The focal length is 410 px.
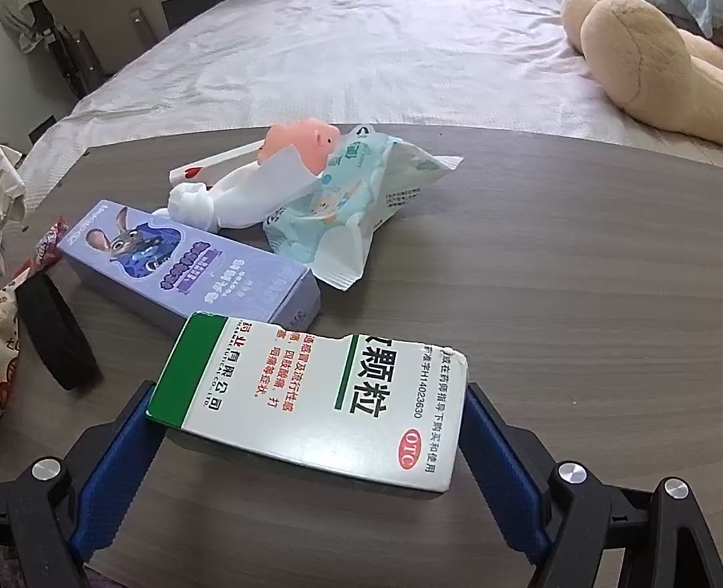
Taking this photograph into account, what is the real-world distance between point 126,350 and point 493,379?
17.1cm

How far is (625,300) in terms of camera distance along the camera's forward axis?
17.8cm

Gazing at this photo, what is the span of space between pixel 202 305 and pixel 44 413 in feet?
0.36

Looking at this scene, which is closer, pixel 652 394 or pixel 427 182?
pixel 652 394

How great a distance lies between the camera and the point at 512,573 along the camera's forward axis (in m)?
0.11

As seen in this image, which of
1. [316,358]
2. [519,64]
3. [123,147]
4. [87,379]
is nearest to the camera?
[316,358]

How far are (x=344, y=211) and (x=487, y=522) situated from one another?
0.14 m

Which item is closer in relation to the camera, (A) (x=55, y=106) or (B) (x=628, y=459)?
(B) (x=628, y=459)

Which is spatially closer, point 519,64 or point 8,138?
point 519,64

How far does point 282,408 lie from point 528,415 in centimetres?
10.4

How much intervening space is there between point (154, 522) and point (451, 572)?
0.11 metres

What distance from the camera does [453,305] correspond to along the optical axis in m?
0.18

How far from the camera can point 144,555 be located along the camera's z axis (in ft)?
0.39

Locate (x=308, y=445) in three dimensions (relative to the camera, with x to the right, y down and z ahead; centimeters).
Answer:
(-1.2, 3.5, 9.0)

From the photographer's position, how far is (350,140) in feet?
0.66

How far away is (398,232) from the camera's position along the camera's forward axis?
0.22 m

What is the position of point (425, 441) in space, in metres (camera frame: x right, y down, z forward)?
(0.016, 0.035, 0.091)

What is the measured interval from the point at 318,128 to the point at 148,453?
0.640 ft

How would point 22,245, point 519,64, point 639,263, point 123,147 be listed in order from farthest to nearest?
point 519,64
point 123,147
point 22,245
point 639,263

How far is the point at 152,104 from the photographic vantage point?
580 mm

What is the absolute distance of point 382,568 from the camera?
11.9 centimetres

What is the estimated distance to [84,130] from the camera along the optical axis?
547mm

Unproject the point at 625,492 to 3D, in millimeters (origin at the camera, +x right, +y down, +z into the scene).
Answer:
(61, 44, 70)
